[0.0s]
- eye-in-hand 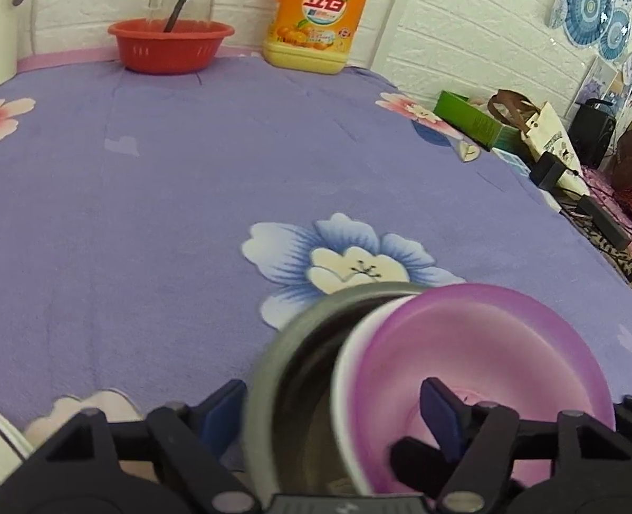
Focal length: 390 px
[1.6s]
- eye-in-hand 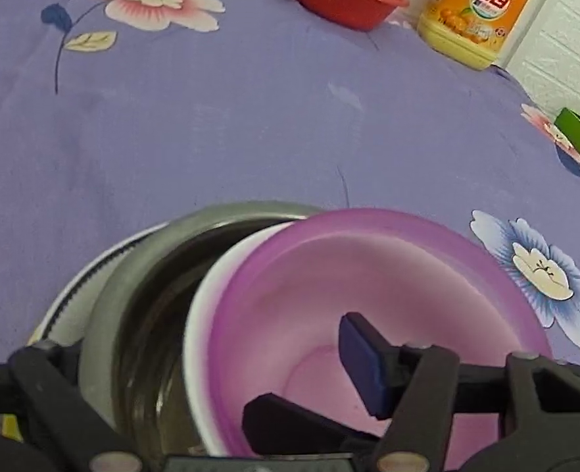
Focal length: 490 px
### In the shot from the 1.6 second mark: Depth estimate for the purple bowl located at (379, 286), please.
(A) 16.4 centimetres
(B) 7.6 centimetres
A

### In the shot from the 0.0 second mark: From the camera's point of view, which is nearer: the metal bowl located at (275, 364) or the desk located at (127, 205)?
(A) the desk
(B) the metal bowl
B

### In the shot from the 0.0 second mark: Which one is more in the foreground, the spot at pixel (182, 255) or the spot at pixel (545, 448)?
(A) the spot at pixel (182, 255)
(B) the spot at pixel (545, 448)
B

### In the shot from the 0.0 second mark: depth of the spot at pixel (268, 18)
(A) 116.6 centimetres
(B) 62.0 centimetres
B

